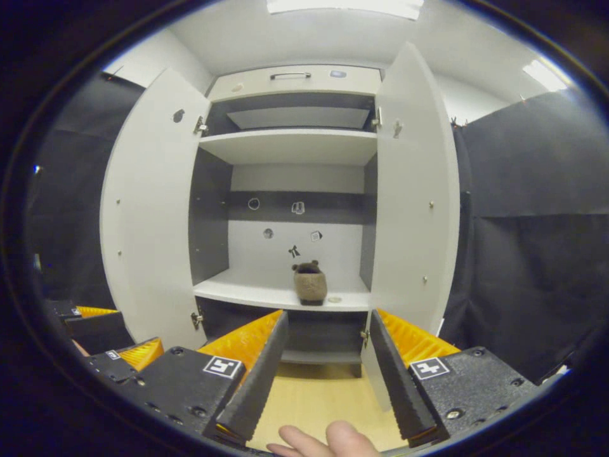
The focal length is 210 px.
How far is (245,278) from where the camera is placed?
0.600 meters

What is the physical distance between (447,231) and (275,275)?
1.910ft

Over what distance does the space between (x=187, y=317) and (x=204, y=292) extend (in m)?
0.093

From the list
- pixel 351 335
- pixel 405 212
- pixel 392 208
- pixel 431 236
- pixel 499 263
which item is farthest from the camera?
pixel 499 263

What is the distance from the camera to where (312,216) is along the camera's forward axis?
0.712 meters

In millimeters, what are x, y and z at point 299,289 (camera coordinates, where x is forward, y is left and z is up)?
(443, 14, -155)

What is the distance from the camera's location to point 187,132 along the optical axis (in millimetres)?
391

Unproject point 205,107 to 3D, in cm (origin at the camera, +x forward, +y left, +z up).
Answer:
(42.8, 29.7, 38.7)

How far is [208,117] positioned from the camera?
458 mm

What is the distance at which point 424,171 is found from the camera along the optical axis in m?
0.216

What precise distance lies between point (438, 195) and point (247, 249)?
66.8cm

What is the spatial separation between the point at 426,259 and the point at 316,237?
0.512 meters

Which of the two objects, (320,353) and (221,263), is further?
(221,263)

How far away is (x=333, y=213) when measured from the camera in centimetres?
70.3

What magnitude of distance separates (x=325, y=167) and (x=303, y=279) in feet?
1.536

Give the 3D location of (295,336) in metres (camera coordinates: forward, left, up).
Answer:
(0.546, 0.036, -0.377)

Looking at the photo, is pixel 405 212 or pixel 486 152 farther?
pixel 486 152

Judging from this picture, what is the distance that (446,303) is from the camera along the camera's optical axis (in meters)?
0.160

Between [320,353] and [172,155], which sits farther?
[320,353]

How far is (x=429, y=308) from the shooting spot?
18.7 centimetres

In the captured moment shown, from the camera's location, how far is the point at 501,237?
25.40 inches

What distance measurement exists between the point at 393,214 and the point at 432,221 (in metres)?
0.128

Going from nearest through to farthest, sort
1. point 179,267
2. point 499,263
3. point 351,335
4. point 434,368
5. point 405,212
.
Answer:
point 434,368 → point 405,212 → point 179,267 → point 351,335 → point 499,263
